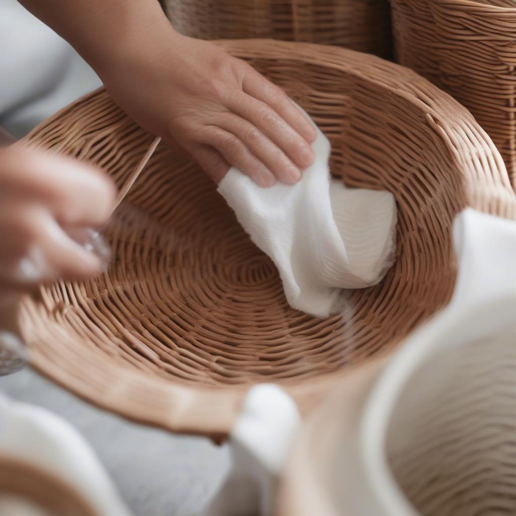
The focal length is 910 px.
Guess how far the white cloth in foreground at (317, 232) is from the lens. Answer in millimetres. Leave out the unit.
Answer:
694
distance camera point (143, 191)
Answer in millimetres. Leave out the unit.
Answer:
769
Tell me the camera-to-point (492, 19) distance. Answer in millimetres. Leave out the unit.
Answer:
672
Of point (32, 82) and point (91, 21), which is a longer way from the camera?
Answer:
point (32, 82)
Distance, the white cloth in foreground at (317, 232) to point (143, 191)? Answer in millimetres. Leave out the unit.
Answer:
165
